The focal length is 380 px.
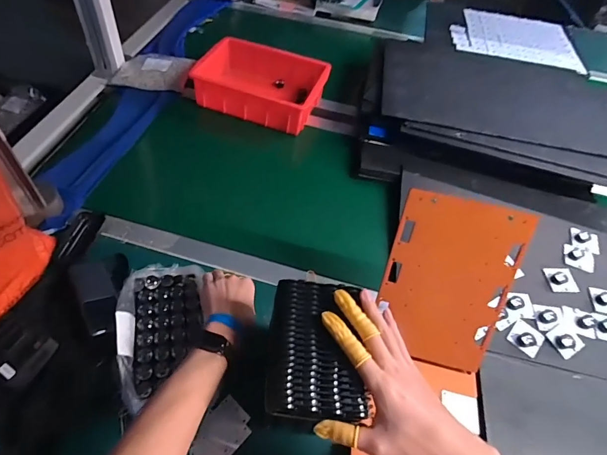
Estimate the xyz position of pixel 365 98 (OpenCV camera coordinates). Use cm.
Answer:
(13.6, -29.1, 86.7)

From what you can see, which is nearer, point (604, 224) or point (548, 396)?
point (548, 396)

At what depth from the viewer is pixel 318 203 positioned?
1007mm

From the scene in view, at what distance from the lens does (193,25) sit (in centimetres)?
109.0

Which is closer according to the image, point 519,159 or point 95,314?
point 95,314

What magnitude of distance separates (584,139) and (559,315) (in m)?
0.365

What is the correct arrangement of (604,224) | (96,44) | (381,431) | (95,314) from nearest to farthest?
(381,431)
(95,314)
(604,224)
(96,44)

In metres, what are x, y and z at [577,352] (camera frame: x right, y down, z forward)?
(0.419, 0.193, 0.633)

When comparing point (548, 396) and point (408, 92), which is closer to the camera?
point (548, 396)

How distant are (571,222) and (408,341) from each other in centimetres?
46.0

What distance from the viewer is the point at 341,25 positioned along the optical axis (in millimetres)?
1233

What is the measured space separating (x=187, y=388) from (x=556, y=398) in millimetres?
524

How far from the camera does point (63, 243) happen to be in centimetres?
60.5

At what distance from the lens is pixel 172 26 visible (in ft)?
3.586

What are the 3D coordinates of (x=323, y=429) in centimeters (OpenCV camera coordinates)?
(1.8, 19.9, 37.4)

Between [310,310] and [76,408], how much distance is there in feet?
1.173

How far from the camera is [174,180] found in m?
1.099

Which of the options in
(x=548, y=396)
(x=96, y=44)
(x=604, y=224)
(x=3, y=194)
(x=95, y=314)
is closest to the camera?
(x=3, y=194)

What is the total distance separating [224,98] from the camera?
0.853 meters

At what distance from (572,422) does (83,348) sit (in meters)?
0.694

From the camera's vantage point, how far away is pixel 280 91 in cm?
97.9

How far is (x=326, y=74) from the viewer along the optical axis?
901mm

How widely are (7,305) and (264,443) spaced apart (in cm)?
42.1
